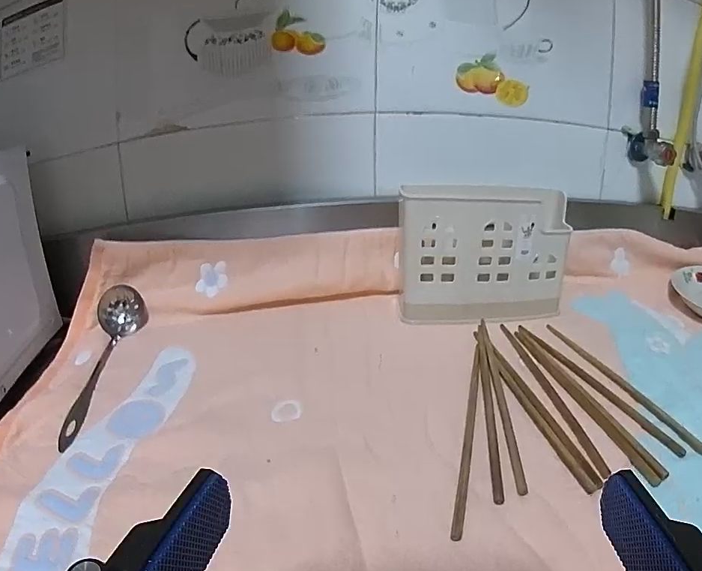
Q1. At what distance from the camera does the metal slotted spoon @ 100,370 appear?
A. 1.266 meters B. 2.145 meters C. 0.441 meters D. 0.747 meters
A1. C. 0.441 meters

Q2. Distance of the beige slotted utensil holder @ 482,265 relative to the metal slotted spoon @ 100,370?
A. 0.426 meters B. 0.198 meters
A2. A. 0.426 meters

Q3. Depth reading at the beige slotted utensil holder @ 482,265?
A. 0.945 meters B. 0.240 meters C. 0.476 meters D. 0.121 meters
A3. C. 0.476 meters

